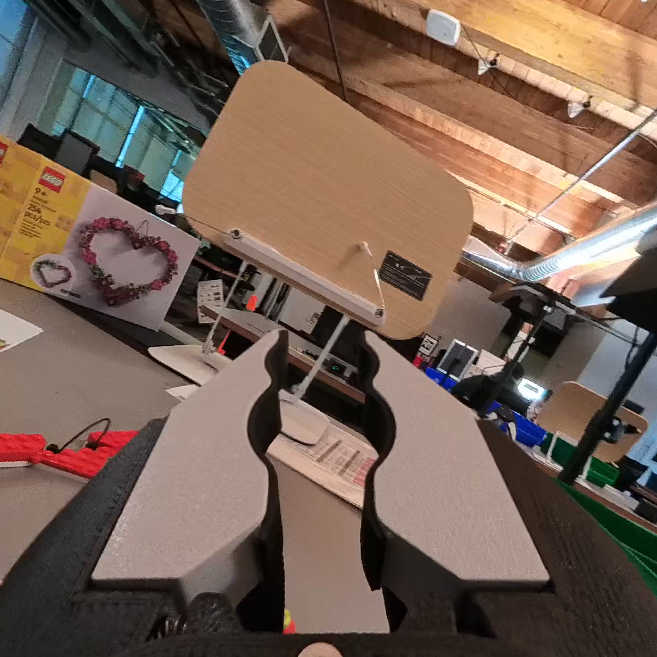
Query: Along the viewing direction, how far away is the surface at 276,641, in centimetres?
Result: 4.9 cm.
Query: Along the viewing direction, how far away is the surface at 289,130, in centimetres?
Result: 54.1 cm.
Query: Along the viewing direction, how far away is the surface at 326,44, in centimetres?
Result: 476.4 cm.
